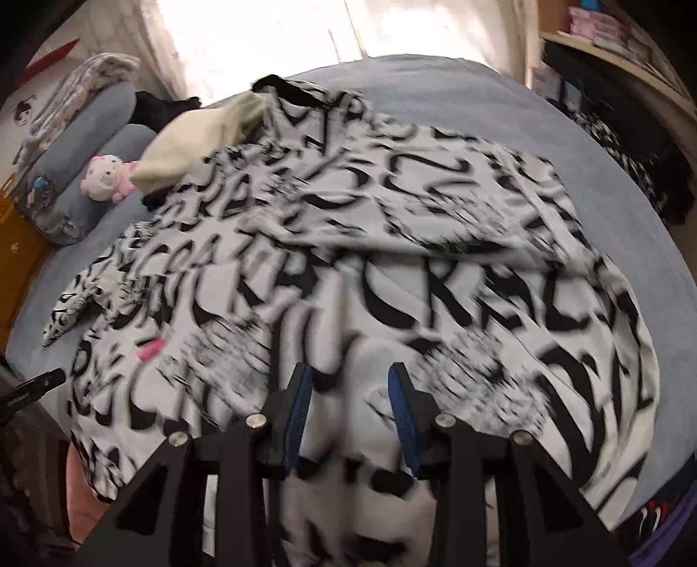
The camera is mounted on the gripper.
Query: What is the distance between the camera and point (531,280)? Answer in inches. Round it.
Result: around 7 in
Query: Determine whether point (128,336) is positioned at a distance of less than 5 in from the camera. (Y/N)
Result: N
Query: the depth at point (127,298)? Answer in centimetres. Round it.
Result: around 27 cm
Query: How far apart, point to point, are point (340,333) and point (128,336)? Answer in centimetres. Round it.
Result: around 26 cm
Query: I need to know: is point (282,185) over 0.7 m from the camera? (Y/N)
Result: N
